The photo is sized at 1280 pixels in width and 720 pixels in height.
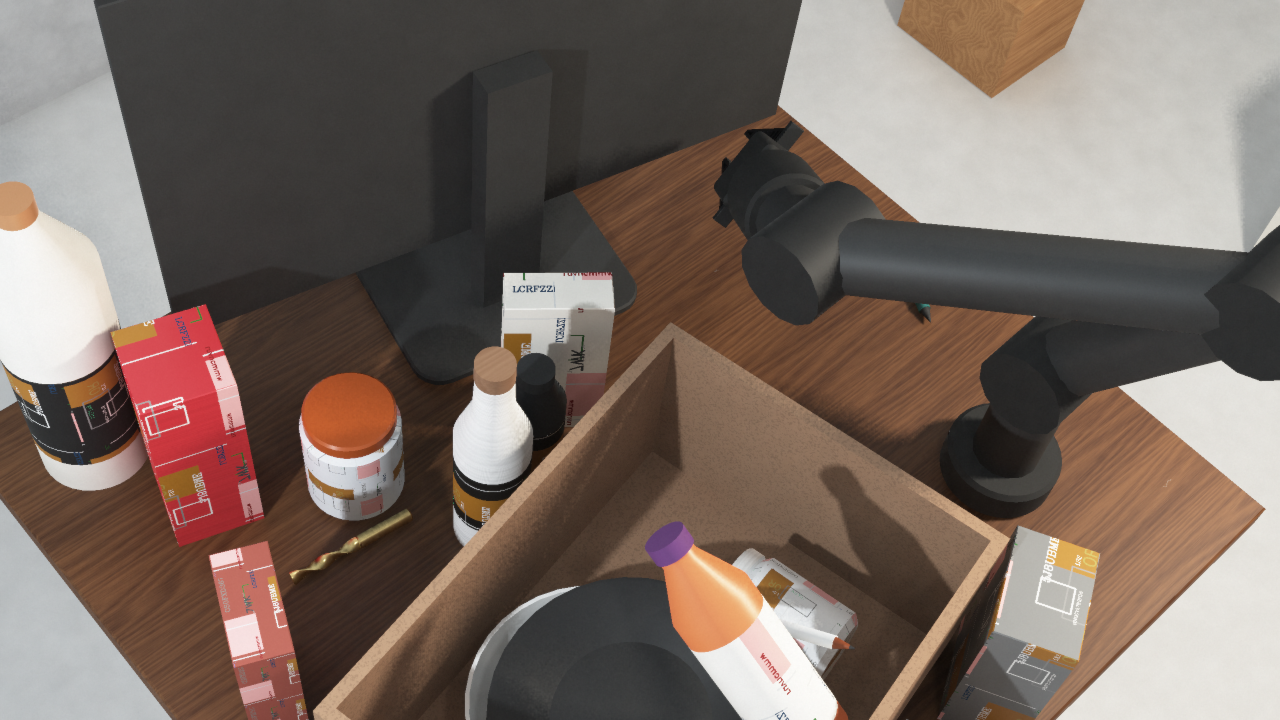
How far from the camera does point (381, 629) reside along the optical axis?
1.245 meters

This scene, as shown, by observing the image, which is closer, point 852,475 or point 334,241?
point 852,475

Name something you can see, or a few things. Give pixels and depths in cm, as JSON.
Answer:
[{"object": "monitor", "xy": [416, 141], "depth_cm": 123.8}]

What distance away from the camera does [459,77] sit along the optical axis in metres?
1.207

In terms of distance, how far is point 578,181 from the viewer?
139.2cm

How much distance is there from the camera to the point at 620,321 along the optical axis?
1435 millimetres

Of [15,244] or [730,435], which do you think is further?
[730,435]

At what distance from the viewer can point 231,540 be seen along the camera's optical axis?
127.7 cm

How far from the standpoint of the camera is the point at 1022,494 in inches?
52.32

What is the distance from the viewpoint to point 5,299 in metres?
1.093

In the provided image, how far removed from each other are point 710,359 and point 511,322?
0.515 ft

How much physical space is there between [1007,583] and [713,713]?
0.230 meters

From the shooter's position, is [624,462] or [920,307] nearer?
[624,462]

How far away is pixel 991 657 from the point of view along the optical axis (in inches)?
45.02

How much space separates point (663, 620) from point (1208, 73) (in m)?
2.204

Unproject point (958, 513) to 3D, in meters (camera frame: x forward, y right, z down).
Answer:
(1.155, 0.230, 0.111)

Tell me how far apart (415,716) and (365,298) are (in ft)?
1.321

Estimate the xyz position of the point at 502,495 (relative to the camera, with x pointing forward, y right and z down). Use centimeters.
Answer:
(121.2, -10.4, 10.3)
